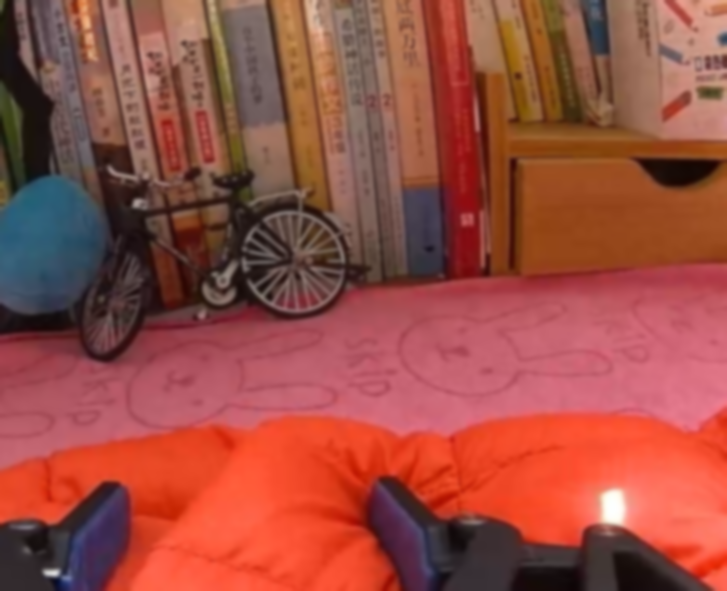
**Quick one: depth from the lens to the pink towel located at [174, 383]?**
285 mm.

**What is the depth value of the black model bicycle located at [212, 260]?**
352 mm.

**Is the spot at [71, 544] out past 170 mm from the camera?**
No.

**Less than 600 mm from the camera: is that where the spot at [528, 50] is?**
Yes.

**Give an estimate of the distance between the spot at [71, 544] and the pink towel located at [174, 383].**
203 mm.

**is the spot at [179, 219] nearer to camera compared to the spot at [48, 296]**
No.

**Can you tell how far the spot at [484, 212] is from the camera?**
351 mm.

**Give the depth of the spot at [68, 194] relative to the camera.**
294 mm.

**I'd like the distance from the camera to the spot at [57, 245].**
288 mm.

